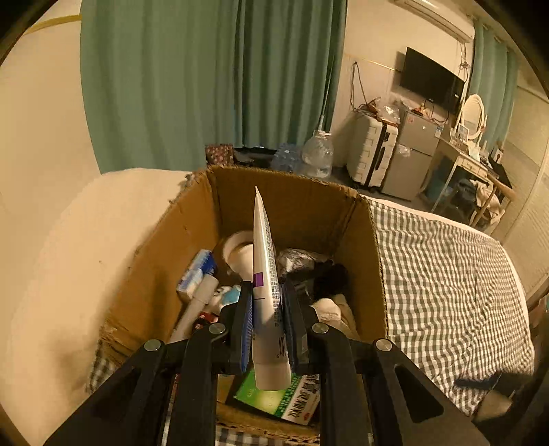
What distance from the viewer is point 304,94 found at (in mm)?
1543

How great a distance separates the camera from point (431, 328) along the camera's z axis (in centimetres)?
25.2

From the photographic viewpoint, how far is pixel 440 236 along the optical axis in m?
0.388

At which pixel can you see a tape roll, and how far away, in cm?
(237,250), 31.6 cm

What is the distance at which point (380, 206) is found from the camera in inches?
17.23

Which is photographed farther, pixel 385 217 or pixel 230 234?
pixel 385 217

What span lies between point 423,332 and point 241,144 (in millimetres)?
2048

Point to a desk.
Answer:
(470, 164)

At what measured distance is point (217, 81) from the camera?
4.116ft

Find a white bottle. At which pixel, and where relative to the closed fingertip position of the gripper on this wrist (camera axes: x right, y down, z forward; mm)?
(199,305), offset (-81, 51, 108)

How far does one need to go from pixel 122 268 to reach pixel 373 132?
165.1 centimetres

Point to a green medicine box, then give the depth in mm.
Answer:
[281,398], 147 mm

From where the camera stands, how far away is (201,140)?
1.169 m

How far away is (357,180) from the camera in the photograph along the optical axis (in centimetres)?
159.9

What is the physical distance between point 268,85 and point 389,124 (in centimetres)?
108.2

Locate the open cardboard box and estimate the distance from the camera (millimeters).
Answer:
[301, 205], 280 millimeters

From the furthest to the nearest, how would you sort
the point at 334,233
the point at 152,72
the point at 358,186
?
the point at 358,186
the point at 152,72
the point at 334,233

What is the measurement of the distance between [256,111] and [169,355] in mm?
2043

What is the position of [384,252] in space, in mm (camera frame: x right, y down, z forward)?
(228, 34, 359)

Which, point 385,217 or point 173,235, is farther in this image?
point 385,217

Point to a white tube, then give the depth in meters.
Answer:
(266, 274), 0.112 meters

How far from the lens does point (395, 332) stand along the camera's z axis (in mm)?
256

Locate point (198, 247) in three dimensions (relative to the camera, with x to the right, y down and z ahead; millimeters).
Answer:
(-93, 17, 282)
